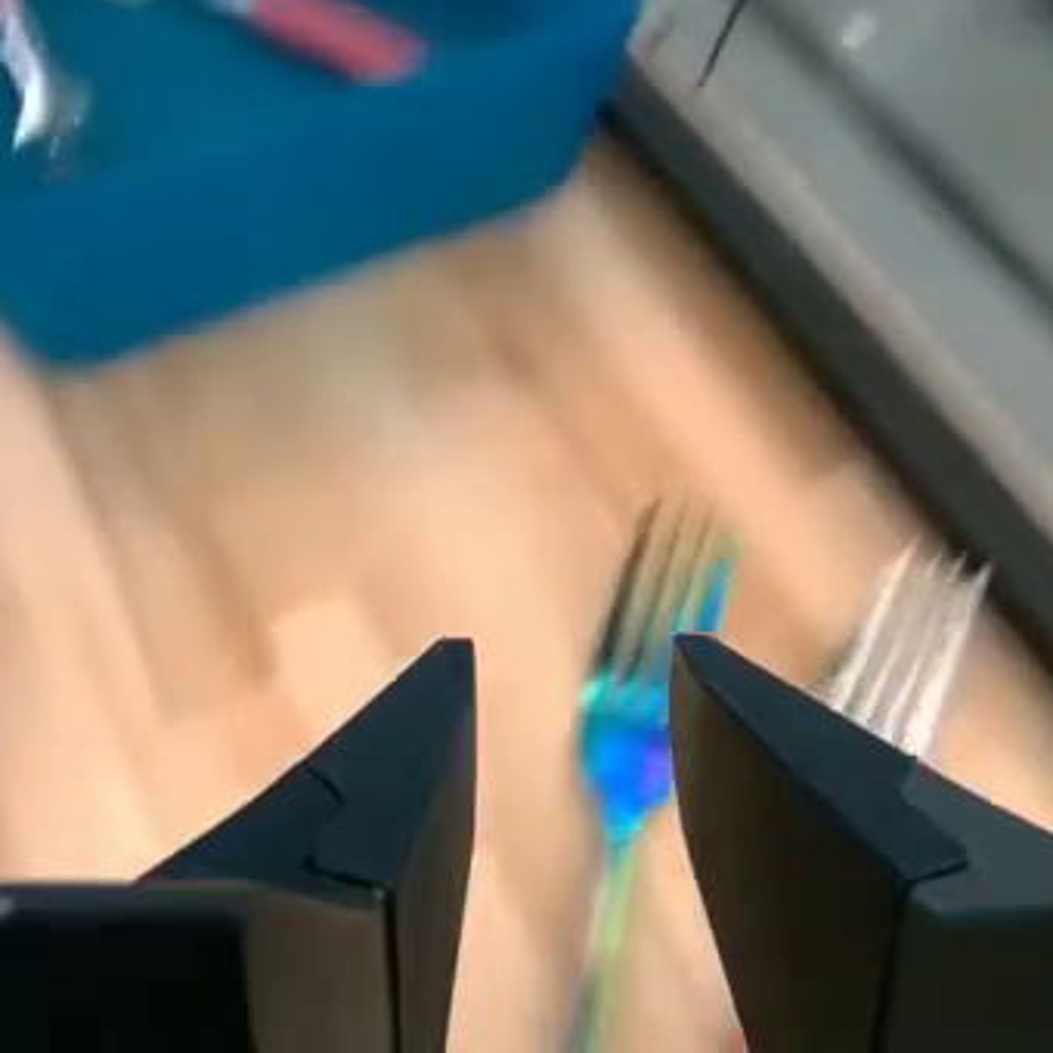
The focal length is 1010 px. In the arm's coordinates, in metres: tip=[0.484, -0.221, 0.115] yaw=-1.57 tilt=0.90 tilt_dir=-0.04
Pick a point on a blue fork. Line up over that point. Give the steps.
Blue fork: pixel (670, 589)
Going straight down, the gripper lands at: (509, 872)
Error right in the image: about 0.039 m
Error up in the image: about 0.064 m
Image right, in the arm's axes = (cos(yaw), sin(yaw)) = (cos(-1.57), sin(-1.57)) = (0.001, -1.000)
Image up, in the arm's axes = (-sin(yaw), cos(yaw)) = (1.000, 0.001)
Move = error right * image right + error up * image up = 0.039 * (0.001, -1.000) + 0.064 * (1.000, 0.001) = (0.064, -0.039) m
Goal = tip + move = (0.484, -0.221) + (0.064, -0.039) = (0.548, -0.260) m
Distance to move = sqrt(0.064^2 + (-0.039)^2) = 0.075 m
Lined up before moving (within 0.02 m)? 0.075 >= 0.02, so no
